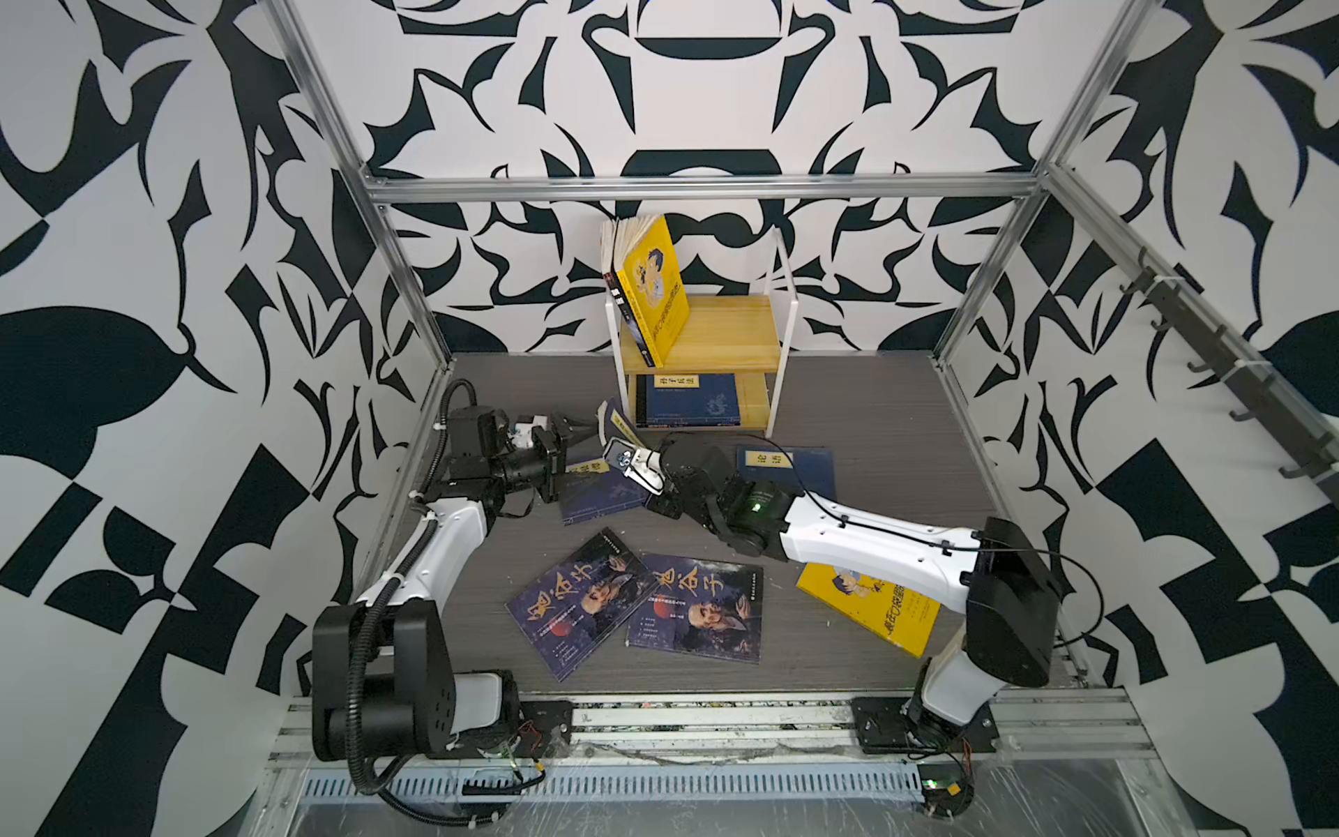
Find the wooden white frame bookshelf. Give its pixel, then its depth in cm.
(725, 366), 94.2 cm
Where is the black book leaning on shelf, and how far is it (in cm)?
(613, 278), 78.4 cm
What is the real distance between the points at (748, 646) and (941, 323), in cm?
85.8
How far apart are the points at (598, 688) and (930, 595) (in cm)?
52.8
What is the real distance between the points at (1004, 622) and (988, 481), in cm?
75.0
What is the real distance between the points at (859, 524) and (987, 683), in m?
0.215
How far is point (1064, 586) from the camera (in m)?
0.900
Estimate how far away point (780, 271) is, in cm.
112.7
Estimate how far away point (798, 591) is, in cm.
88.5
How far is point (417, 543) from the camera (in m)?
0.531
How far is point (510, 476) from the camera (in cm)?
72.2
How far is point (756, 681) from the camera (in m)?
0.801
